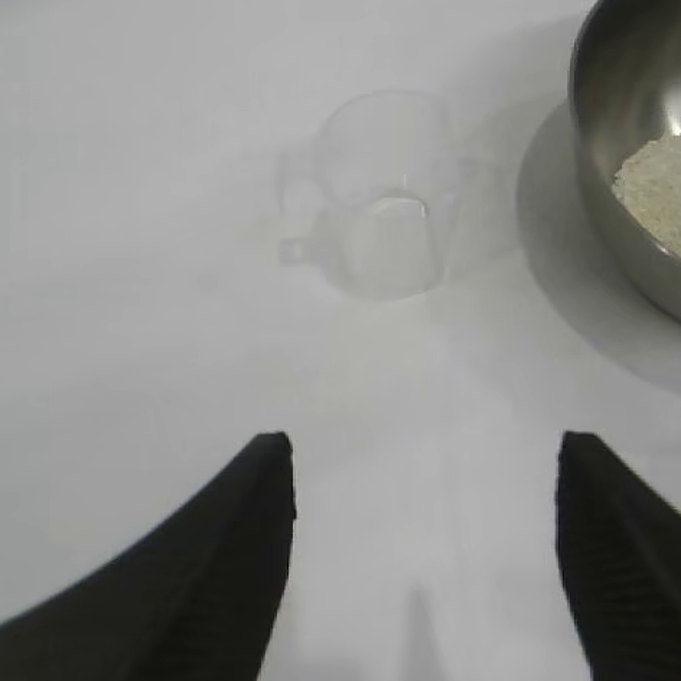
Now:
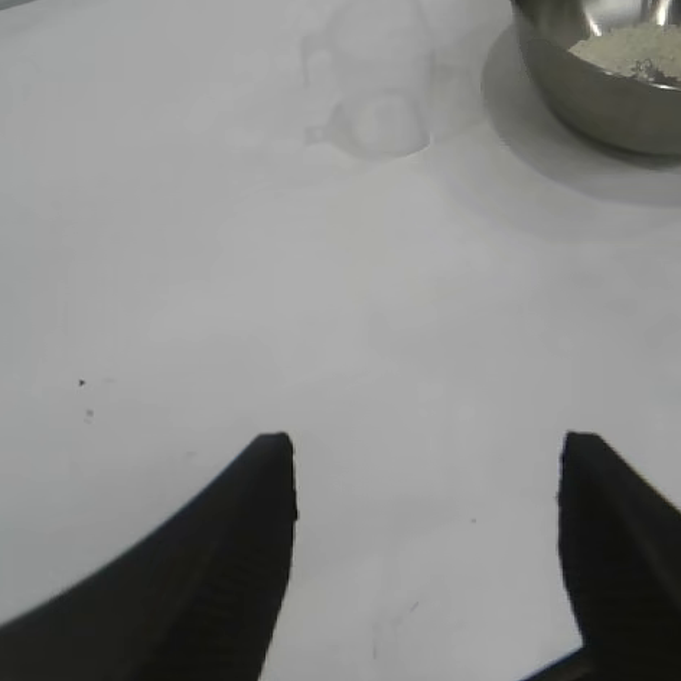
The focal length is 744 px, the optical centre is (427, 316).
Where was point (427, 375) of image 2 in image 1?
[413, 657]
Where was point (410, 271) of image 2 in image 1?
[403, 481]
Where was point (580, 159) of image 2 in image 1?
[639, 322]
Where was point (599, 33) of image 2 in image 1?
[678, 132]
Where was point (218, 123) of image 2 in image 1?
[169, 220]
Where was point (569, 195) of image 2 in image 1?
[620, 378]
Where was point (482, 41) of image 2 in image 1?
[523, 125]
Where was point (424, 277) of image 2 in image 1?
[421, 493]
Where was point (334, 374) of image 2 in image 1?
[287, 643]
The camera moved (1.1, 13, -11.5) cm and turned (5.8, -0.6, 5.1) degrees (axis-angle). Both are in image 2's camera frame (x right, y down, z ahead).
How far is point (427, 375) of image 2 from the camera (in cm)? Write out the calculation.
Same point in image 1: (413, 657)
Lens distortion: small
With the camera's turn undone = (413, 657) rotated by (-5.8, 0.6, -5.1) degrees = (456, 752)
Disparity in y = 752 - 375 = 377 px
Pixels from centre = 752 - 316 = 436 px
Depth = (focal length × move down - pixels from centre × move ahead) / disparity = (744 × 13 - 436 × (-11.5)) / 377 = (9672 - (-5014)) / 377 = 14686 / 377 = 39.0 cm
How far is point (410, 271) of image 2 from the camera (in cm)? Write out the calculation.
Same point in image 1: (403, 481)
Lens distortion: small
With the camera's turn undone = (403, 481) rotated by (-5.8, 0.6, -5.1) degrees = (429, 563)
Disparity in y = 563 - 271 = 292 px
Pixels from centre = 563 - 316 = 247 px
Depth = (focal length × move down - pixels from centre × move ahead) / disparity = (744 × 13 - 247 × (-11.5)) / 292 = (9672 - (-2840.5)) / 292 = 12512.5 / 292 = 42.9 cm
